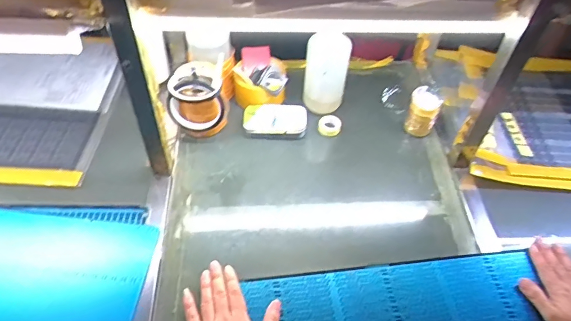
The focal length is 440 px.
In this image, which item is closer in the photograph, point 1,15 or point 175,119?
point 1,15

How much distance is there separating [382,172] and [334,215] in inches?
5.48

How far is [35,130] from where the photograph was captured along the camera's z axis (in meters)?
0.795

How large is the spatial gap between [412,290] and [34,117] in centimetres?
71.7

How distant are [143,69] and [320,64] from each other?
1.014 ft

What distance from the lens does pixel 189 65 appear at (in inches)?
29.64

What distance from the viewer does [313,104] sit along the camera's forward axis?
0.833 metres

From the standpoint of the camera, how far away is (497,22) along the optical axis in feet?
1.966

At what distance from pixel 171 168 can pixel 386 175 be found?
378 mm

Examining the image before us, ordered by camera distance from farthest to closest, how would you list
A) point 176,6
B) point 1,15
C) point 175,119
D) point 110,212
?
1. point 175,119
2. point 110,212
3. point 176,6
4. point 1,15

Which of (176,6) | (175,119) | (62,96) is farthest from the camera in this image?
(62,96)

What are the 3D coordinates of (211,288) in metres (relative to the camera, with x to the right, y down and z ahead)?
(-0.101, 0.174, 0.603)

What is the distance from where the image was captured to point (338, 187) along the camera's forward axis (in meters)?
0.837

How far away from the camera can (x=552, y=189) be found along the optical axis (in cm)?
75.7

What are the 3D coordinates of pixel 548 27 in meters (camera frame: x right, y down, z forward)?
(0.346, -0.175, 0.583)

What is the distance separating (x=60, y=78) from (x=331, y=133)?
0.553m

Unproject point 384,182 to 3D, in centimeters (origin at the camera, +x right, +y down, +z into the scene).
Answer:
(18.0, 4.0, 80.7)

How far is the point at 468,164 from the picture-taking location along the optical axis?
0.754m

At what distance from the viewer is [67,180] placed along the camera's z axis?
2.356 ft

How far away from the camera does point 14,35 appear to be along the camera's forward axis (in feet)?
1.670

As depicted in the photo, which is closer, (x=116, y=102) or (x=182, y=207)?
(x=182, y=207)

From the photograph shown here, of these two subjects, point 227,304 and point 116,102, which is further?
point 116,102

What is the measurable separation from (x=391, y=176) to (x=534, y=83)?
1.301 feet
